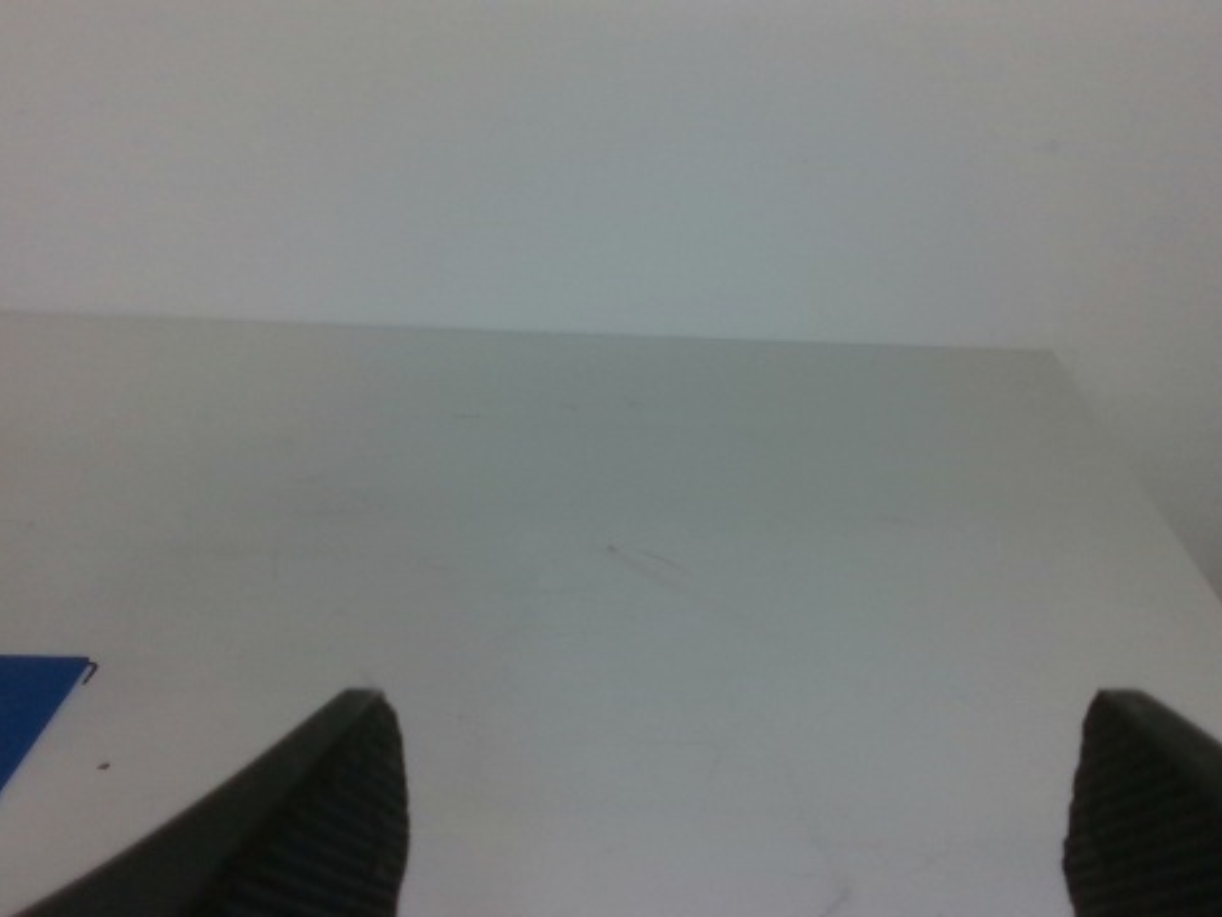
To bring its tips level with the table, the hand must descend 6.6 inches.
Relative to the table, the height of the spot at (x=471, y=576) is 0.0 inches.
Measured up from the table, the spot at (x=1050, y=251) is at 2.4 inches.
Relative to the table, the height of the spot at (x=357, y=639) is 0.0 inches.
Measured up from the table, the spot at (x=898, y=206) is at 3.3 inches.
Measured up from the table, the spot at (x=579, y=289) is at 1.1 inches.
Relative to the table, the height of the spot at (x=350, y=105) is 4.8 inches.
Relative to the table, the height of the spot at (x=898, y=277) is 1.7 inches.
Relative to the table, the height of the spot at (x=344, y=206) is 2.7 inches.
